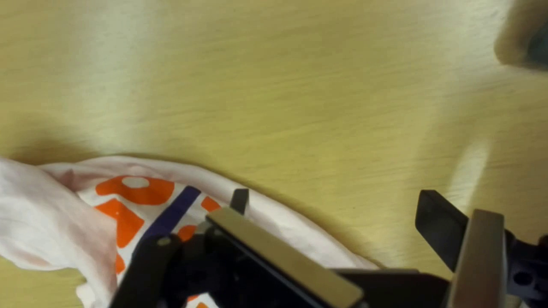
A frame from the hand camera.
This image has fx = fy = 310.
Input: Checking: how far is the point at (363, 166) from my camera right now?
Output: That's 235 millimetres.
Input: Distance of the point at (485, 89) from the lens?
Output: 219 millimetres from the camera.
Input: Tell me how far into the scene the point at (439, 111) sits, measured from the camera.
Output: That's 224 millimetres.
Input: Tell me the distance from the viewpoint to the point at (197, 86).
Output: It's about 235 millimetres away.
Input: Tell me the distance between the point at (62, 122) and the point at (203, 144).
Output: That's roughly 114 millimetres.
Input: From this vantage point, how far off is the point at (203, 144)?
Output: Estimated at 241 millimetres.
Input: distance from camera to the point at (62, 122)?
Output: Depth: 248 millimetres.
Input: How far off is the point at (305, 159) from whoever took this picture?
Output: Roughly 237 millimetres from the viewpoint.
